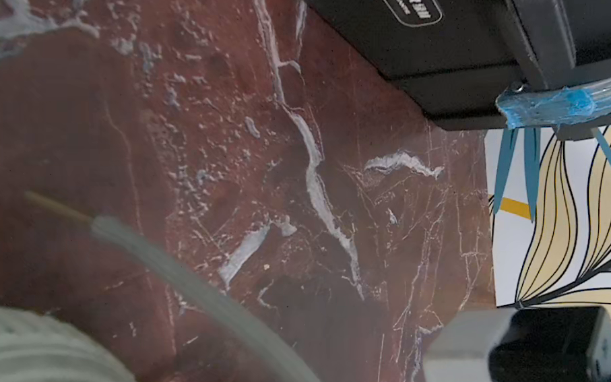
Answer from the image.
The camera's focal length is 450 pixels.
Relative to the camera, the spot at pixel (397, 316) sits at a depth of 30.3 cm.
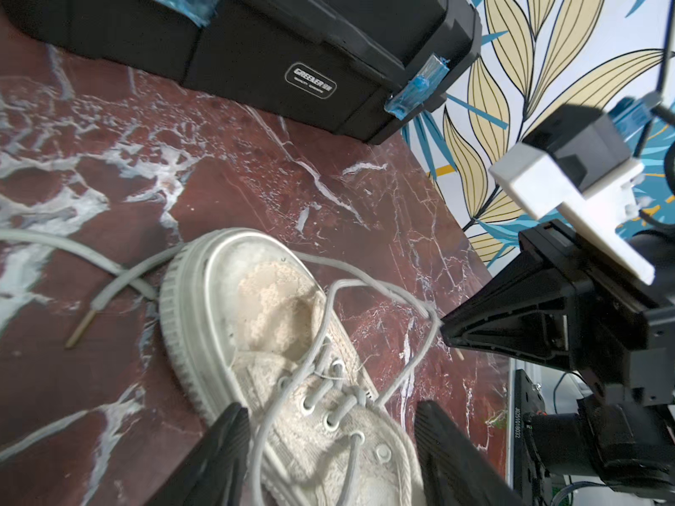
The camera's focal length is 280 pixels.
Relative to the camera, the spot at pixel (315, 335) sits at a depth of 17.2 cm.
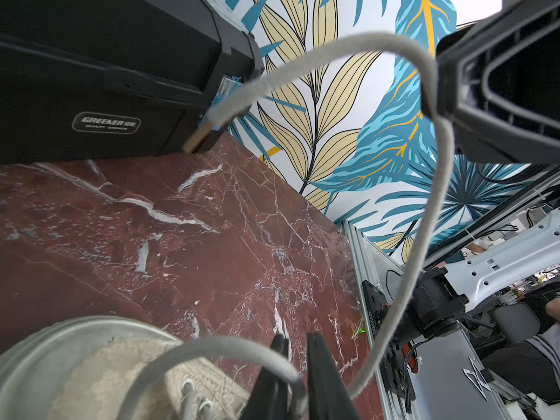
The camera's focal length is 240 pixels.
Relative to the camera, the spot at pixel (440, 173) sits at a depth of 7.9 cm.
